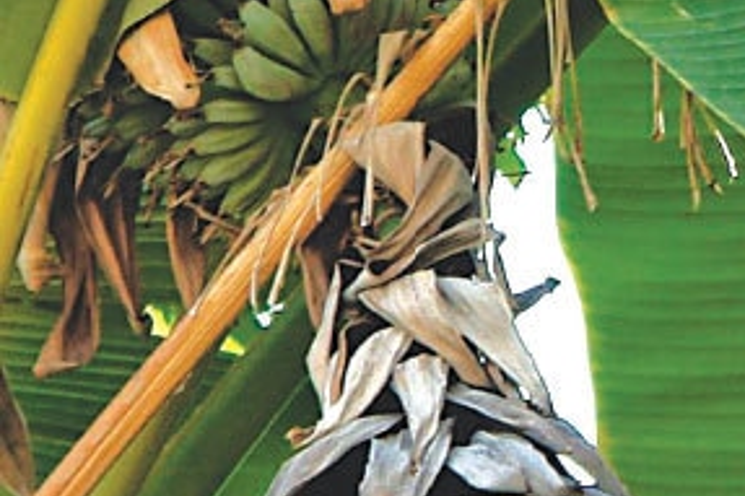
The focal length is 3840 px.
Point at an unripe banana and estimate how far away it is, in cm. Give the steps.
Pixel: (224, 164)
Endpoints: (183, 175), (268, 149)
Apparent size = sqrt((268 - 183)**2 + (175 - 149)**2) = 89 px
Physical size ~ 5.8 cm
Distance = focal length * physical size / apparent size = 3840 * 5.8 / 89 = 250.2 cm
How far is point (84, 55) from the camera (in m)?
2.423
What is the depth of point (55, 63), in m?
2.421
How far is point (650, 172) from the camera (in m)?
2.899
